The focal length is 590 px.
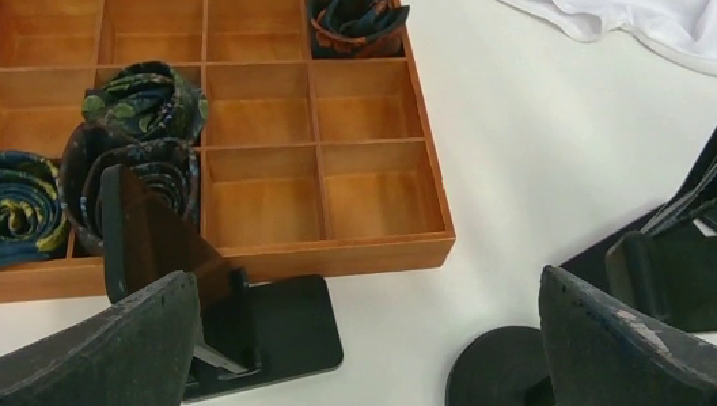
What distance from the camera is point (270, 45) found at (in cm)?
55.0

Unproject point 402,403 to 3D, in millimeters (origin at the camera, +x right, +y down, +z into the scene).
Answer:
(30, 136, 396)

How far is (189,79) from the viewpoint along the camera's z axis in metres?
0.47

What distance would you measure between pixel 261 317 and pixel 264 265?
0.04 metres

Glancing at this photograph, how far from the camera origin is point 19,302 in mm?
406

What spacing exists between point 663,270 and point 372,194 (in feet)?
0.95

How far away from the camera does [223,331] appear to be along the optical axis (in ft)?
1.08

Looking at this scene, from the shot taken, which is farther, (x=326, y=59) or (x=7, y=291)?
(x=326, y=59)

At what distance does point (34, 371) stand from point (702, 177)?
0.843 feet

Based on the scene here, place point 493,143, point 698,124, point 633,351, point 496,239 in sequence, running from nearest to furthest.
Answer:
point 633,351
point 496,239
point 493,143
point 698,124

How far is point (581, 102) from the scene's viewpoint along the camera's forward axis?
1.823 feet

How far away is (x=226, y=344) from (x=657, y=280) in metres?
0.22

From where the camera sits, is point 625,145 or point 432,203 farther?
point 625,145

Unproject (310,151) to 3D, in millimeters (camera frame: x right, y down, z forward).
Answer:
(-36, -39, 448)

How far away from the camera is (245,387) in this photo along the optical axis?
386 millimetres

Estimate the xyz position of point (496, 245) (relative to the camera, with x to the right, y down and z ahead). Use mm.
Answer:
(111, 34, 467)

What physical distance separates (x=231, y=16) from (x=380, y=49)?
0.15 metres

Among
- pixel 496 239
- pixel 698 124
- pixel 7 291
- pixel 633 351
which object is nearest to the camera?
pixel 633 351

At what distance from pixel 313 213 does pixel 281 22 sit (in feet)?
0.65

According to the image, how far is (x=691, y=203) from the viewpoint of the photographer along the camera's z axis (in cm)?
22.7

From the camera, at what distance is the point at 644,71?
1.929 feet

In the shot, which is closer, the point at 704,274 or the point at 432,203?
the point at 704,274

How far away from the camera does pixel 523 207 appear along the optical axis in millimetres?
488
